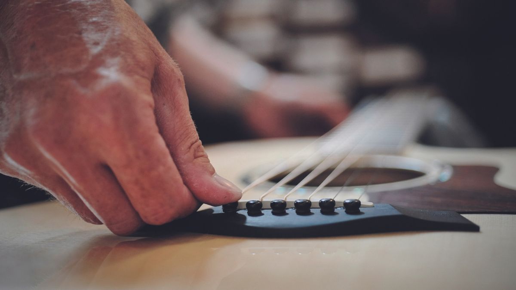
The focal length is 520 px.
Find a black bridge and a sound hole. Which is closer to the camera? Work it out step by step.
Black bridge: at (314, 222), depth ≈ 21.3 cm
Sound hole: at (356, 176), depth ≈ 33.9 cm
Comparison: 21.3 < 33.9
Answer: black bridge
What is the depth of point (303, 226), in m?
0.210
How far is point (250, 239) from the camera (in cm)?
21.3
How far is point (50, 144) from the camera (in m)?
0.195
